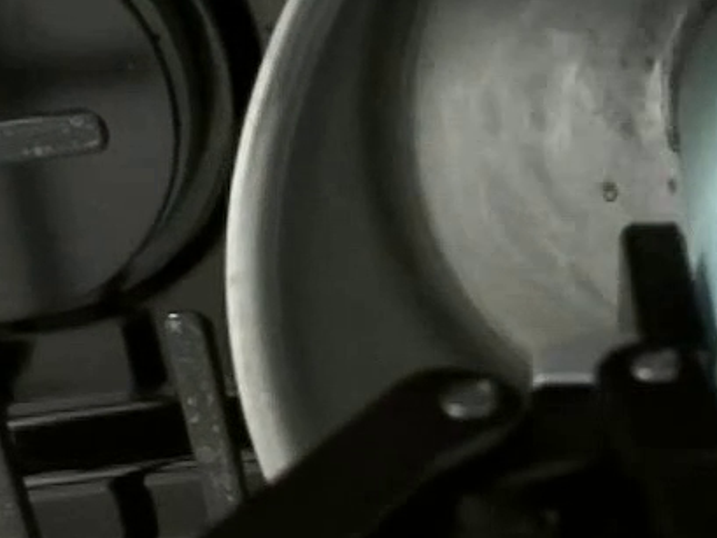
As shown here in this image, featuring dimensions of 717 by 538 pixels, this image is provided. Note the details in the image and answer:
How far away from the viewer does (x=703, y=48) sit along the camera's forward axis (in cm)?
24.0

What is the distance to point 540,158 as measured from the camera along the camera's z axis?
26.7 centimetres

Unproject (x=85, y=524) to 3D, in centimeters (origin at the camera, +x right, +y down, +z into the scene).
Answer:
(-6.8, 6.4, 34.4)

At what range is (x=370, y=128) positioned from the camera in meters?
0.244

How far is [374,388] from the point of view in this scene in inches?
8.89

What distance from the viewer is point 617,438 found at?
115mm

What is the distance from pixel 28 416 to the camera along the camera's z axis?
1.118 ft

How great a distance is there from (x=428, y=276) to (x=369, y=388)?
4.7 centimetres

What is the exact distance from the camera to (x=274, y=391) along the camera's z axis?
0.188 metres

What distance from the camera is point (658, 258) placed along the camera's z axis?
0.153 metres

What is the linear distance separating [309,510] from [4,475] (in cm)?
22.1

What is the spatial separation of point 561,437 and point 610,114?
0.151m

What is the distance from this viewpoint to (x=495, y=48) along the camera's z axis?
0.845ft

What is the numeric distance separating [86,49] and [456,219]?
95 millimetres

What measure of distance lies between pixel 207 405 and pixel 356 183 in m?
0.087

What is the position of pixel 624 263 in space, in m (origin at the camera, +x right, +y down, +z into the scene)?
(0.033, -0.001, 0.156)

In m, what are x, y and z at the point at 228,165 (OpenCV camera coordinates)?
(-0.030, -0.025, 0.312)

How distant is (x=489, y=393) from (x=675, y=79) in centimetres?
15.3
